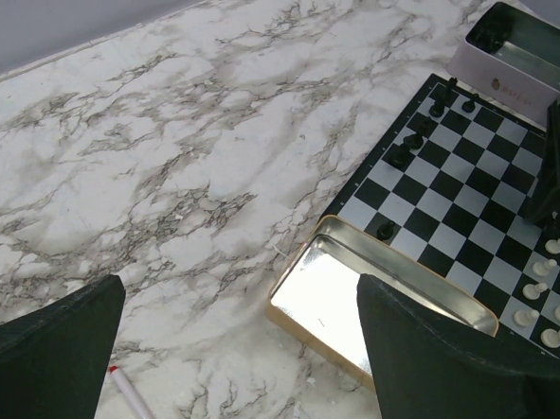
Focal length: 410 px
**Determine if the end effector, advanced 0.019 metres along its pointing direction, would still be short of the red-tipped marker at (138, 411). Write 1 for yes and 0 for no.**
1

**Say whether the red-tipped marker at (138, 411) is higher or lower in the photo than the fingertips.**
lower

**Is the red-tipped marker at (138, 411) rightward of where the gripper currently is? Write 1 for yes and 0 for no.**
0

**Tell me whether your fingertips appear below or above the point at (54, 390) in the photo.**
above

